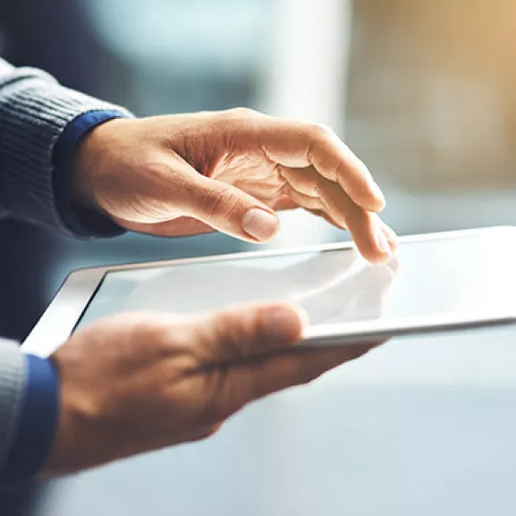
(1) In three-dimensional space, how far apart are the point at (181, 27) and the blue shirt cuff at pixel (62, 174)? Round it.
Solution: 19 cm
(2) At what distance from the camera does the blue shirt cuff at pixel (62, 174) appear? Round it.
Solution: 62 cm
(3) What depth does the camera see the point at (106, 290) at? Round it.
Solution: 58 cm
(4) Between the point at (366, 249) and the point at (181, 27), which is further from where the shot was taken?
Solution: the point at (181, 27)
